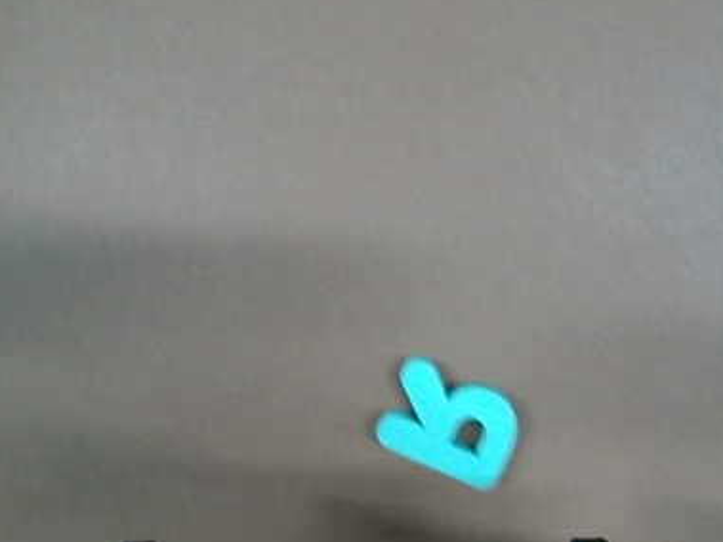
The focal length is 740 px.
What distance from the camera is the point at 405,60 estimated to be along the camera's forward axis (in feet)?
0.655

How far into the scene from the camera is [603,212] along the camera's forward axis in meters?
0.194

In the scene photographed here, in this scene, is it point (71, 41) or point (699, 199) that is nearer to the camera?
point (699, 199)

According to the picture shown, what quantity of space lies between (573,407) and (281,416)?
0.081 meters

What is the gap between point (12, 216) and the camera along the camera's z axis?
21.6 cm

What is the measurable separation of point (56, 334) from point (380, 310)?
0.093 m

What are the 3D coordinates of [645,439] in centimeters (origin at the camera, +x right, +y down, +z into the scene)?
(7.8, 4.6, 19.5)

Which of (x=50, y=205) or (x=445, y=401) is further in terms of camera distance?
(x=50, y=205)

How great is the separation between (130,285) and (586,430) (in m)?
0.133

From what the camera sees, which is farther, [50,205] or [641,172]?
[50,205]

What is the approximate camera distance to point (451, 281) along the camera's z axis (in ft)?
0.658

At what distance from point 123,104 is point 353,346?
93 mm

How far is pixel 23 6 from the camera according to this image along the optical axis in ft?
0.699

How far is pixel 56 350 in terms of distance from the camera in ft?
0.710

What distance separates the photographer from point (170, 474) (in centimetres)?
21.4

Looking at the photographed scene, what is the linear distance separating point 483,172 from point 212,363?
0.302ft

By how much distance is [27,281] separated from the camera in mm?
217

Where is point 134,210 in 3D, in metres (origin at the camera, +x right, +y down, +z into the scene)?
(-0.063, -0.017, 0.212)

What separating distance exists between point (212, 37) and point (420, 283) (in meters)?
0.088

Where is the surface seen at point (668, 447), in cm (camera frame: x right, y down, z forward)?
(8.4, 4.8, 19.5)

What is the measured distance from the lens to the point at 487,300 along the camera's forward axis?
0.199 m
